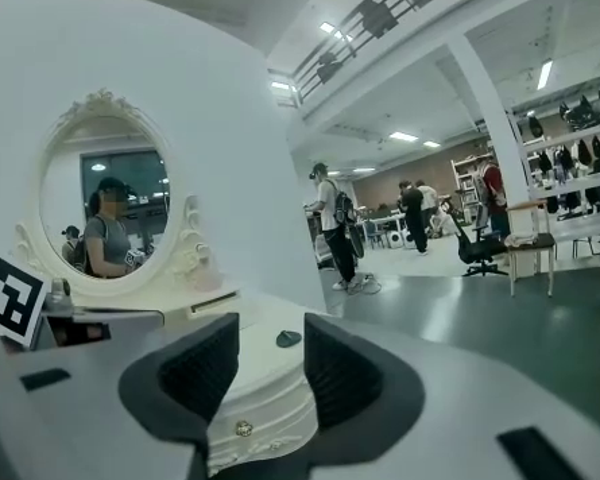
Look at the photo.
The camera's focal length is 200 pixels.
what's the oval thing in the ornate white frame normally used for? it's a mirror, used for looking at your own reflection.
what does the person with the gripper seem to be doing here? they seem to be moving the open gripper toward a small dark object on the white dressing table.
Report the depth value at pixel <298, 116>. Give it in inches. Round it. 119
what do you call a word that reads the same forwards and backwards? a palindrome
Depth reading at pixel <440, 247>? Give it in inches. Round it. 140
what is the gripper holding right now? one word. nothing
